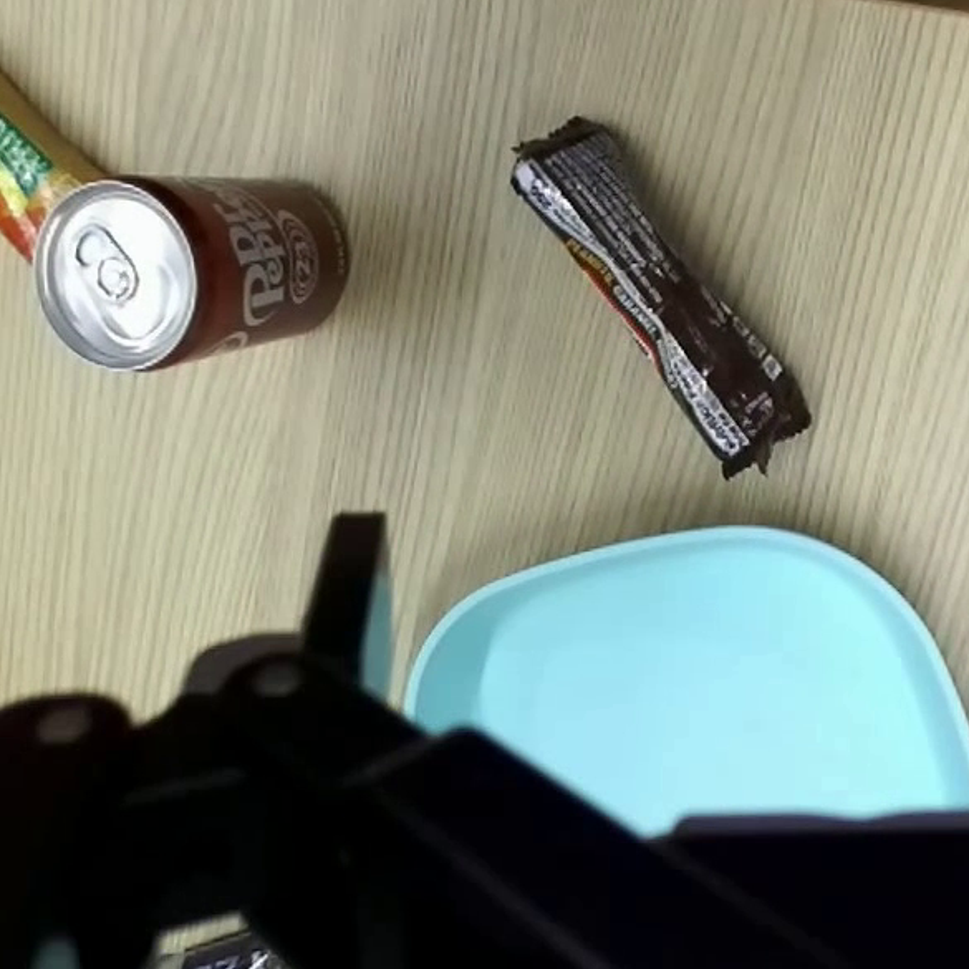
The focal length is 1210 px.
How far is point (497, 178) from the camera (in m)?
0.411
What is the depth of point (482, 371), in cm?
42.5
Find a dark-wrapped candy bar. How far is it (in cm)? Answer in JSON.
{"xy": [663, 298], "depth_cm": 36.9}
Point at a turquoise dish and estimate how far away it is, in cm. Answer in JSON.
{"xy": [742, 681], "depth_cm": 41.7}
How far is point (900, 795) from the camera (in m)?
0.405
